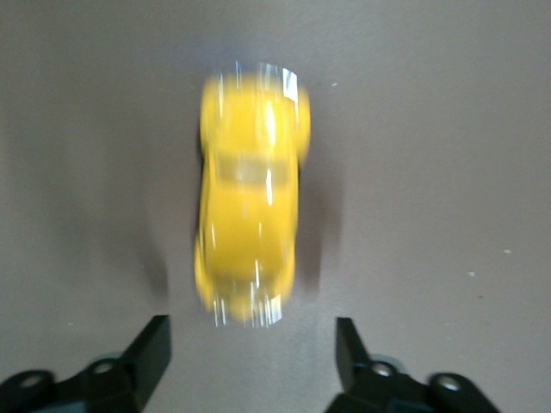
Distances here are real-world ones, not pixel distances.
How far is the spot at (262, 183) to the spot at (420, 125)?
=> About 8.7 cm
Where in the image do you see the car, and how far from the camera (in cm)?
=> (250, 199), 12.5 cm
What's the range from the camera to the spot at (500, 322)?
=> About 18.1 cm
